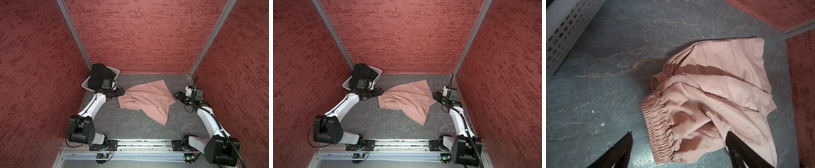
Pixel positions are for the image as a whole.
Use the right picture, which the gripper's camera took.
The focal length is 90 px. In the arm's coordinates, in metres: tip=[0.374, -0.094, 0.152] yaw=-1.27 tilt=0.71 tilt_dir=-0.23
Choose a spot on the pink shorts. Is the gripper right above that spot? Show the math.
Pink shorts: pixel (713, 94)
Spot straight below the gripper: (660, 120)
Offset right in the image ≈ 0.138 m
Offset up in the image ≈ 0.042 m
Image right, in the arm's axes = (cos(yaw), sin(yaw)) = (cos(-1.27), sin(-1.27)) = (0.296, -0.955)
Image up, in the arm's axes = (-sin(yaw), cos(yaw)) = (0.955, 0.296)
Move = offset right · image right + offset up · image up = 0.138 · (0.296, -0.955) + 0.042 · (0.955, 0.296) = (0.081, -0.119) m
New position = tip + move = (0.374, -0.094) + (0.081, -0.119) = (0.455, -0.213) m
Length of the move = √(0.081² + (-0.119)²) = 0.144 m
Lined up (within 0.02 m)? 0.144 ≥ 0.02, so no
